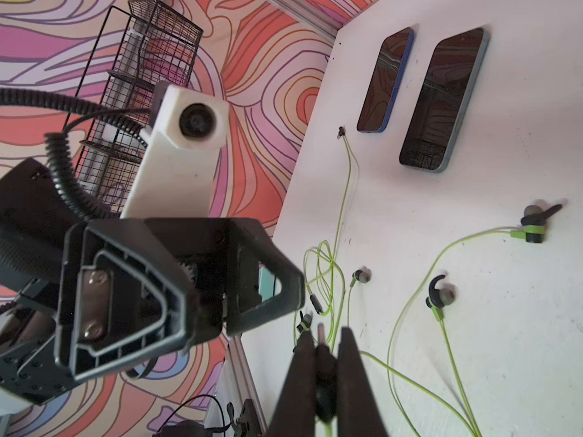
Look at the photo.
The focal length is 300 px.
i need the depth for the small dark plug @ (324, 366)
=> 7.9 centimetres
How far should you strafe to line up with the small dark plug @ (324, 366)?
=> Left: 0.2 centimetres
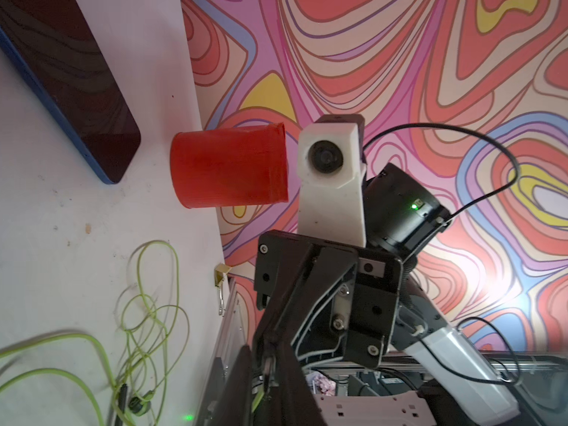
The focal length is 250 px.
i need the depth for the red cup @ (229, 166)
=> 32.3 centimetres
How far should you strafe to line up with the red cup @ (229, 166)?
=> Left: 4.5 centimetres
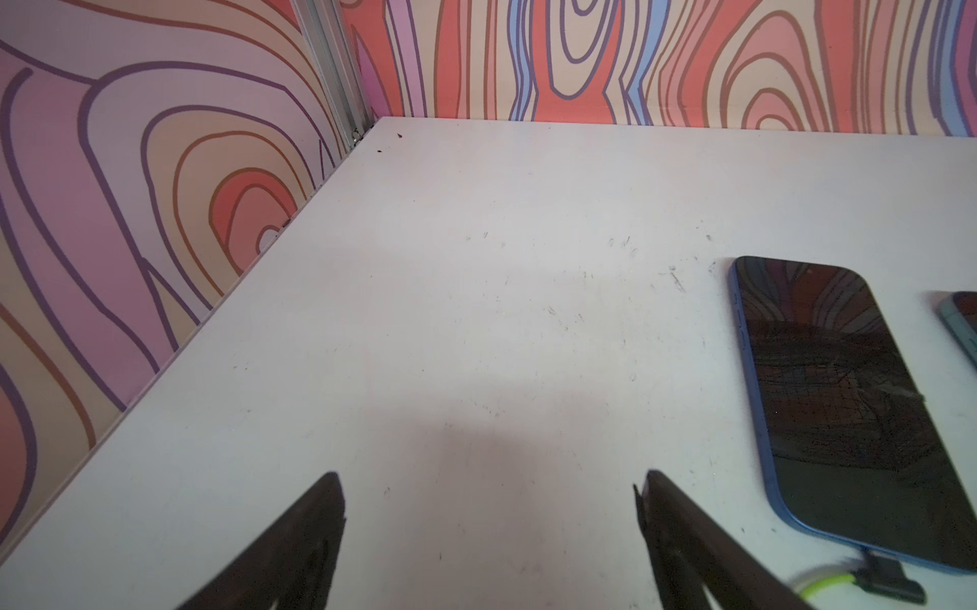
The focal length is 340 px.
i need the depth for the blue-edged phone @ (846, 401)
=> 16.4 centimetres
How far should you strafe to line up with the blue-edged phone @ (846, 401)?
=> Right: 17.2 centimetres
